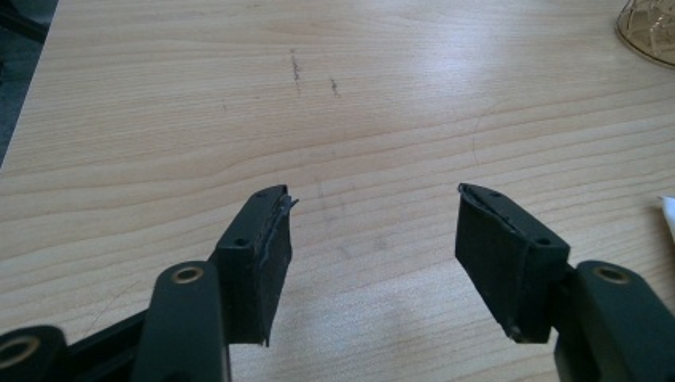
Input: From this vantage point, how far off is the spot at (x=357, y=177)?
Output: 16.9 cm
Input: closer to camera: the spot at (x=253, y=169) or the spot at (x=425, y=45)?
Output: the spot at (x=253, y=169)
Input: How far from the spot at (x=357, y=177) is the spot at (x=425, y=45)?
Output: 11.8 cm
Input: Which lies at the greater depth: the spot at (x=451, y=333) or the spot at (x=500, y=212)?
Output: the spot at (x=451, y=333)
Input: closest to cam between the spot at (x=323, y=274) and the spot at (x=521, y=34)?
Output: the spot at (x=323, y=274)
